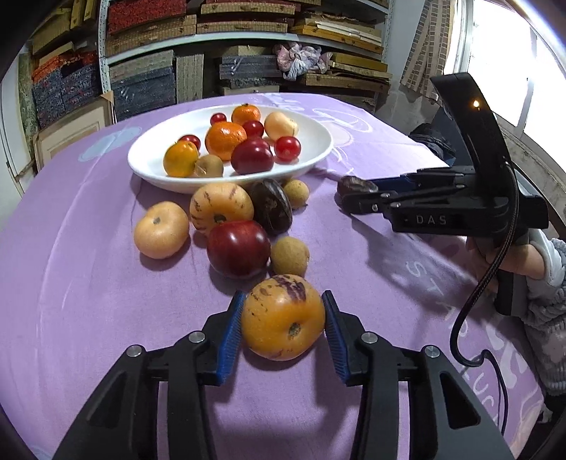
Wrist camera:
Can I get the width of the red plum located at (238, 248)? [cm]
The red plum located at (238, 248): about 3.9 centimeters.
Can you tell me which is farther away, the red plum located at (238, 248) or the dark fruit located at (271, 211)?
The dark fruit, I'd say.
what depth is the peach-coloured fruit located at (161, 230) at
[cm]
Roughly 13.4 centimeters from the viewpoint.
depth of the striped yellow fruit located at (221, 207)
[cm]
About 14.0 centimeters from the camera.
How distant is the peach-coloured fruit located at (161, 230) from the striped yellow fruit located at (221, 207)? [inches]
It comes to 1.8 inches.
